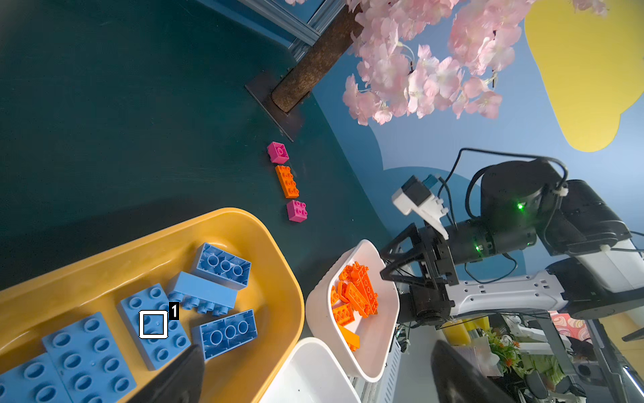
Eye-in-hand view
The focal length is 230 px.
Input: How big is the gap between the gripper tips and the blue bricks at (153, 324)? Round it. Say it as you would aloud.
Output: eighteen centimetres
